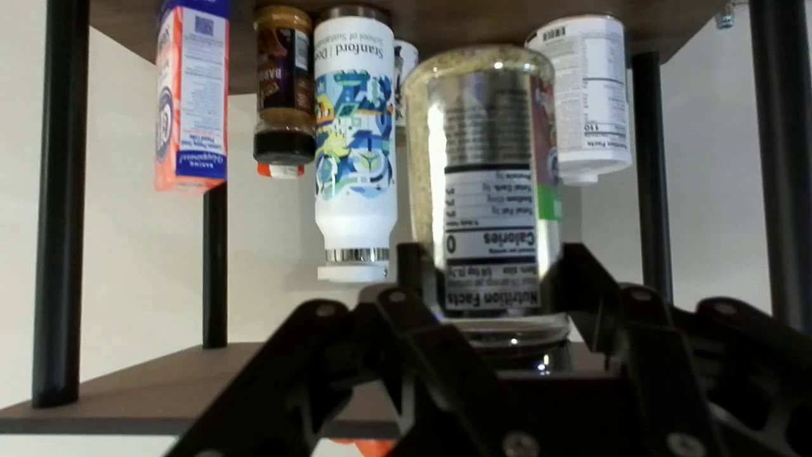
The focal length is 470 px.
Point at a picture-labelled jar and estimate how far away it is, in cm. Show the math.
Position in the image: (283, 24)
Endpoints: (257, 85), (312, 85)
Span in the image = 312 - 257 = 55 px
Physical span ~ 4.8 cm
Depth = focal length * physical span / span in the image = 470 * 4.8 / 55 = 41.0 cm
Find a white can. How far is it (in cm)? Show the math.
Position in the image: (353, 39)
Endpoints: (316, 144), (394, 143)
Span in the image = sqrt((394 - 316)**2 + (144 - 143)**2) = 78 px
Physical span ~ 6.9 cm
Depth = focal length * physical span / span in the image = 470 * 6.9 / 78 = 41.6 cm
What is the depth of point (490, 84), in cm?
14.7
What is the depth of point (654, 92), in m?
0.539
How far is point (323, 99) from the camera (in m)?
0.418
